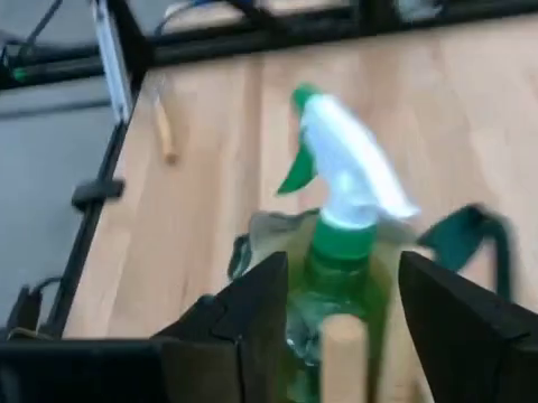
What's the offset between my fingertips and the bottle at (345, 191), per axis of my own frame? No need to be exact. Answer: Right: 1 cm, up: 0 cm, forward: 7 cm.
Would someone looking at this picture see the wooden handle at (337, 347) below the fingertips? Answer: Yes.
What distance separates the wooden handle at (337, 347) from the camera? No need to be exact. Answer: 16 cm.
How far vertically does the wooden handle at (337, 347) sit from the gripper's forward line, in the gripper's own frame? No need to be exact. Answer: Down: 6 cm.
